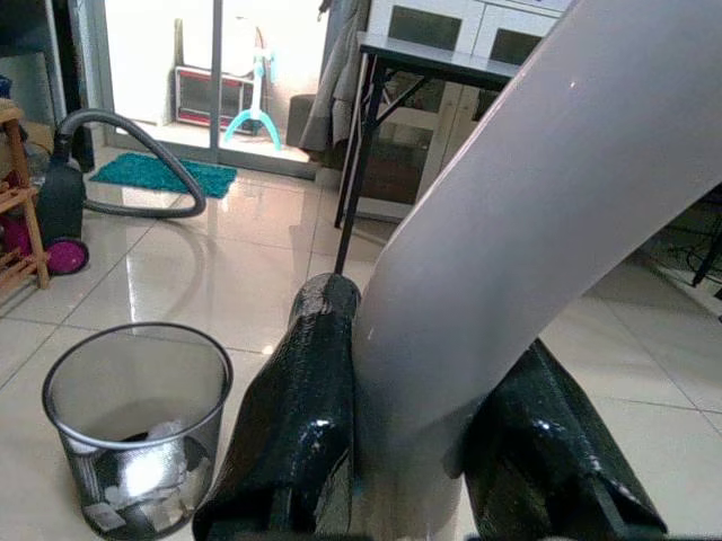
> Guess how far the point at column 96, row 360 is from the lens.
I'd say 27.4 in.
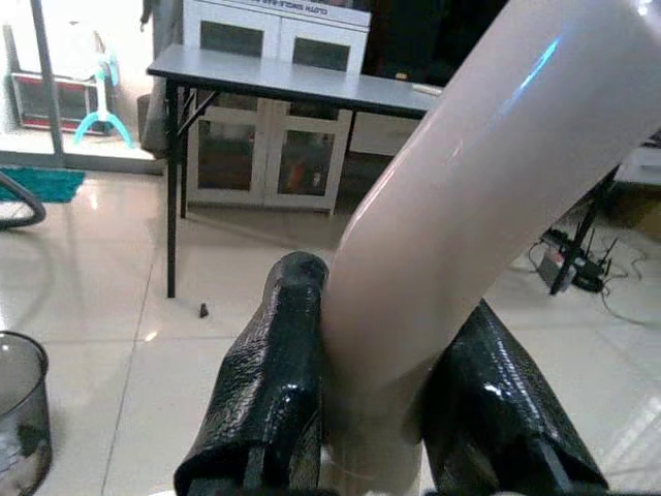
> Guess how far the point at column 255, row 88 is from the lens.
I'd say 38.9 in.
